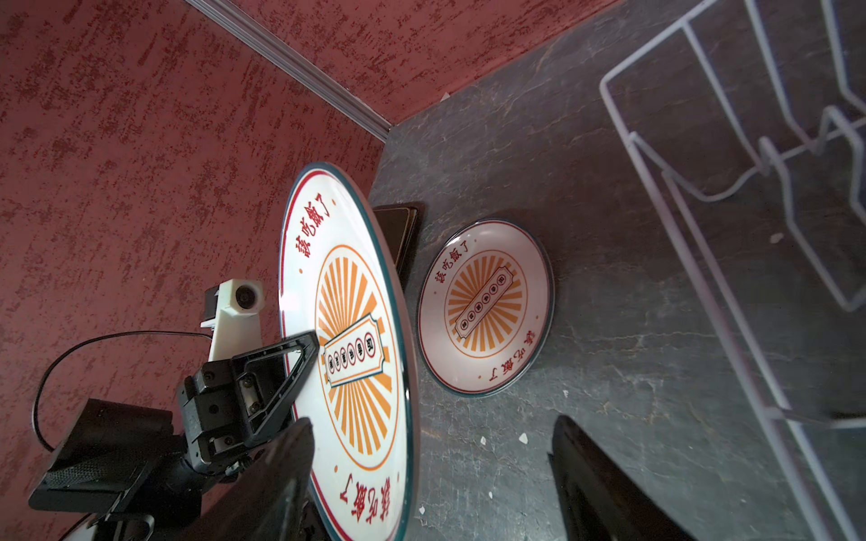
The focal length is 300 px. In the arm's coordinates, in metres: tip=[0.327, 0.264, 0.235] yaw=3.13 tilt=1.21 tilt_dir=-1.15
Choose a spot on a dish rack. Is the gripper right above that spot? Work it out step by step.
Dish rack: pixel (774, 412)
Spot straight below the gripper: (650, 449)
Gap right in the picture ≈ 0.073 m
Gap up in the picture ≈ 0.017 m
Picture right, in the arm's axes = (cos(yaw), sin(yaw)) = (cos(3.13), sin(3.13)) = (-1.000, 0.012)
Picture up, in the arm's axes = (-sin(yaw), cos(yaw)) = (-0.012, -1.000)
Move = gap right × picture right + gap up × picture up = 0.073 × (-1.000, 0.012) + 0.017 × (-0.012, -1.000) = (-0.073, -0.016) m
New position = tip + move = (0.327, 0.264) + (-0.073, -0.016) = (0.254, 0.248) m
Length of the move = √((-0.073)² + (-0.016)²) = 0.075 m
Lined up (within 0.02 m)? 0.075 ≥ 0.02, so no
